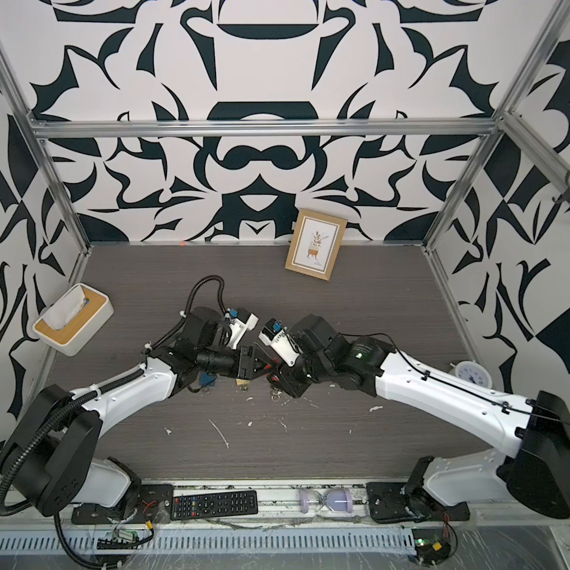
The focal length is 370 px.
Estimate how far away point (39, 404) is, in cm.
45.6
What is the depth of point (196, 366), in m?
0.67
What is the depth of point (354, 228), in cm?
126.6
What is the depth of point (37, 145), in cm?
97.6
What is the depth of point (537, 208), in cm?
83.8
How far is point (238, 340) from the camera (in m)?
0.75
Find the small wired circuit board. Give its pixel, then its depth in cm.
(126, 539), 71.4 cm
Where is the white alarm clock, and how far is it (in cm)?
(473, 371), 92.4 cm
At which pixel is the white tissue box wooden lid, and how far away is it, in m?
(64, 327), 0.972 m
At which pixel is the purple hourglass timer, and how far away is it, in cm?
(340, 500), 73.4 cm
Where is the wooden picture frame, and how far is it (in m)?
(317, 242), 1.116 m
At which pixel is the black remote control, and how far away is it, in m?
(200, 506), 0.738 m
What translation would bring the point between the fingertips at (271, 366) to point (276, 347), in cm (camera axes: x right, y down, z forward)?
0.4, -5.7, -8.3
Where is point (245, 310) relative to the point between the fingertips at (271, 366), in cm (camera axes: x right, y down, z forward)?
-5.6, -12.2, 0.0
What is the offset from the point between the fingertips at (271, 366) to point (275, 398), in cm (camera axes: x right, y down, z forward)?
1.9, 10.2, 10.2
